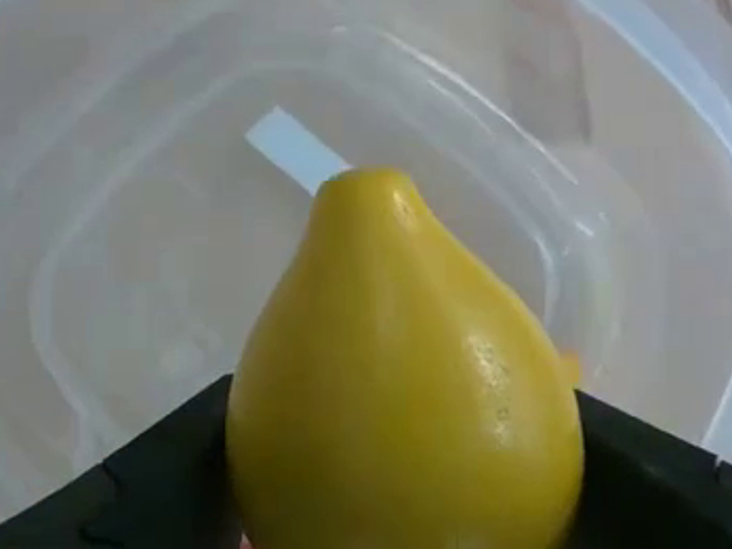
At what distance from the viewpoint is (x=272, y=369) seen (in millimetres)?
81

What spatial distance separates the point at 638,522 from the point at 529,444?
15 millimetres

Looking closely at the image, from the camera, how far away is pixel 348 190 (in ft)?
0.28

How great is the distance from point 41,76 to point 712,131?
17.7 cm

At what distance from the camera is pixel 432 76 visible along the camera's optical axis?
0.18m

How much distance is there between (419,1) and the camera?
0.18 m

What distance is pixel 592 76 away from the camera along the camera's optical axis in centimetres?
18.6

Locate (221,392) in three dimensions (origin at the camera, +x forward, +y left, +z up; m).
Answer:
(0.096, 0.020, -0.017)

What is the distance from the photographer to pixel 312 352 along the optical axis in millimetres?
79

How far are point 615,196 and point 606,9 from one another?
56mm

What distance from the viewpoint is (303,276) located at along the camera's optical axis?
8.3cm

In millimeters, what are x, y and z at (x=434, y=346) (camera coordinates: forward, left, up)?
(77, -8, -8)

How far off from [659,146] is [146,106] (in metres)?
0.13

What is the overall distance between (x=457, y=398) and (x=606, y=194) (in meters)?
0.12

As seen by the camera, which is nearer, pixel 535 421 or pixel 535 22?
pixel 535 421

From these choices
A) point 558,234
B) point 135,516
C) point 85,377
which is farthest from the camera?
point 558,234

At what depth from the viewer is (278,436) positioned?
78 mm

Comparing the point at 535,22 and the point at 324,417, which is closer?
the point at 324,417

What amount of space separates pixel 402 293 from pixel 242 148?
0.326 feet

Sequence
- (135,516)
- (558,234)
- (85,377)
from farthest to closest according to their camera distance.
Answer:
(558,234)
(85,377)
(135,516)

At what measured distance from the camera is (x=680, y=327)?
0.570 feet

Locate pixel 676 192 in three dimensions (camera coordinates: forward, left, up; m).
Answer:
(0.183, -0.082, 0.022)

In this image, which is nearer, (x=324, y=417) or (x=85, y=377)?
(x=324, y=417)
